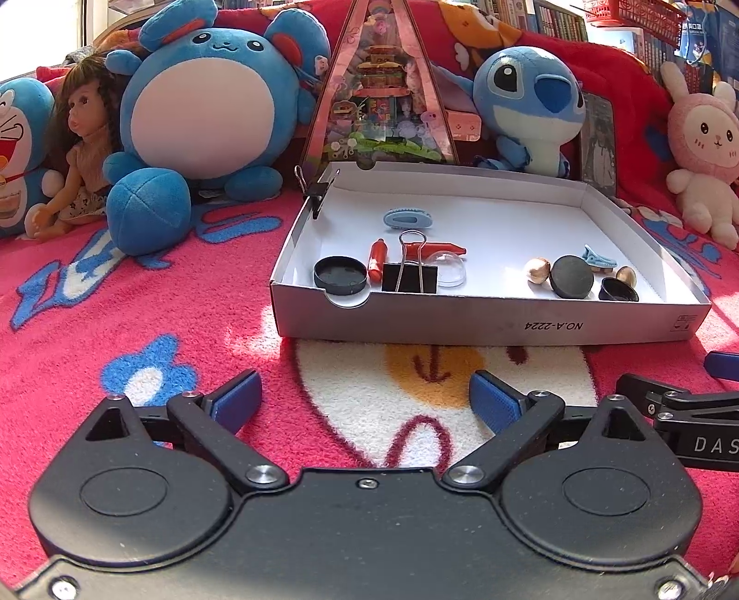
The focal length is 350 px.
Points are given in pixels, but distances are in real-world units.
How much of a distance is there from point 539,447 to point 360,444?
80 mm

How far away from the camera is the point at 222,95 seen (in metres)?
0.270

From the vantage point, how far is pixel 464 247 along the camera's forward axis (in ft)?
0.865

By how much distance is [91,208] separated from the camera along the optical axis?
1.107ft

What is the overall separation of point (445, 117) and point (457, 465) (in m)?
0.338

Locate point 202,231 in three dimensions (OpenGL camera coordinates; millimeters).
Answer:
(-152, 54, -289)

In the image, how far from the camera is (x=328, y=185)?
0.890ft

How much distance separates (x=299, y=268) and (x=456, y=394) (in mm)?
115

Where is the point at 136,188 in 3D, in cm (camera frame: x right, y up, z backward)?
(-18.4, 8.1, -22.2)

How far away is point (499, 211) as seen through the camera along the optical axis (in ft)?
1.061

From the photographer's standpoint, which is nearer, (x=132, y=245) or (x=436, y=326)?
(x=436, y=326)

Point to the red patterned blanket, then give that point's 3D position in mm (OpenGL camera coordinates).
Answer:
(139, 323), at (-145, -21, -184)

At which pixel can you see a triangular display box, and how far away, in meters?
(380,87), 0.320 meters

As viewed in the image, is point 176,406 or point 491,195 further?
point 491,195

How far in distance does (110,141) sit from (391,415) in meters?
0.416

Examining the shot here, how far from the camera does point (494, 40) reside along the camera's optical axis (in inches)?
13.65

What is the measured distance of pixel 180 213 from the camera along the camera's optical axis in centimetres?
25.2

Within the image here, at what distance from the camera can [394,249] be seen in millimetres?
255
